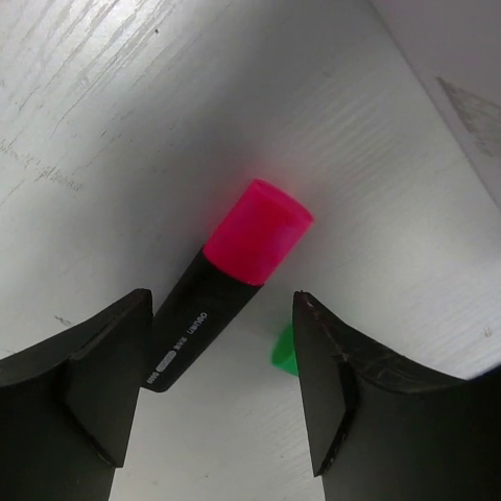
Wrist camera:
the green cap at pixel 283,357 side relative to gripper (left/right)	right
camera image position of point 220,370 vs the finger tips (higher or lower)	lower
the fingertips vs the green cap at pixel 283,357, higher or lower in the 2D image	higher
